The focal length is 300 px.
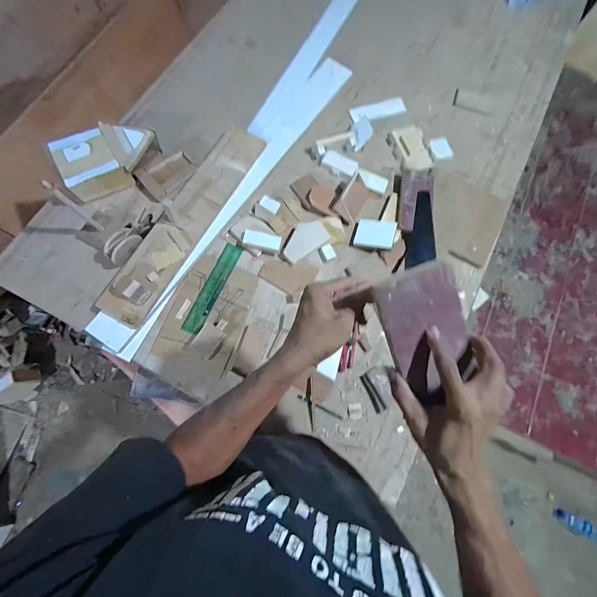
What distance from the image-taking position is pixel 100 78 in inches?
48.70

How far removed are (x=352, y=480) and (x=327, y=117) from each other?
946 mm

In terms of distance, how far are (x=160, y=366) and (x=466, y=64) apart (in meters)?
1.34

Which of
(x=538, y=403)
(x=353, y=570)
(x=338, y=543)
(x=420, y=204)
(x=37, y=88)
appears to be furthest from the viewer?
(x=538, y=403)

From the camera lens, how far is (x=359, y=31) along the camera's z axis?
0.99 metres

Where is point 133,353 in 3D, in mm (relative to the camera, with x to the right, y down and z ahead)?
(-383, 128, 698)

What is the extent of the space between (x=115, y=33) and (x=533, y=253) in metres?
2.08

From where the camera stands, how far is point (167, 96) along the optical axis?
0.87 meters

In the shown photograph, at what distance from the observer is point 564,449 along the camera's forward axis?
127.3cm

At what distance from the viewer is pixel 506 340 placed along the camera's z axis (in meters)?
1.36

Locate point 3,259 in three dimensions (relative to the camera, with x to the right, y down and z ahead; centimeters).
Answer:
(-68.6, -9.0, 69.7)

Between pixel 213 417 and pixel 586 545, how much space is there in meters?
1.80

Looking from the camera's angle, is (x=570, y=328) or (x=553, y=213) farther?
(x=553, y=213)

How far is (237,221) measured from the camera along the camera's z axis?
794 millimetres

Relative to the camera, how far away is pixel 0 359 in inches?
47.36

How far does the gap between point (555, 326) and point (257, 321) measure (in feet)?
4.71

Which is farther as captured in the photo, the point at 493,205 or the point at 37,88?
the point at 37,88

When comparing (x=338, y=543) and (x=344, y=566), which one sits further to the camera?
(x=338, y=543)

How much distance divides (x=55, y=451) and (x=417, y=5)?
2162 millimetres

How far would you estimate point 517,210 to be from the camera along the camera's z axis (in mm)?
1527

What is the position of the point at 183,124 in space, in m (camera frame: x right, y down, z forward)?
(-0.332, -0.504, 0.867)

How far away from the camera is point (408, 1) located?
1036mm

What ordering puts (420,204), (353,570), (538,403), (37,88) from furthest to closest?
1. (538,403)
2. (37,88)
3. (420,204)
4. (353,570)
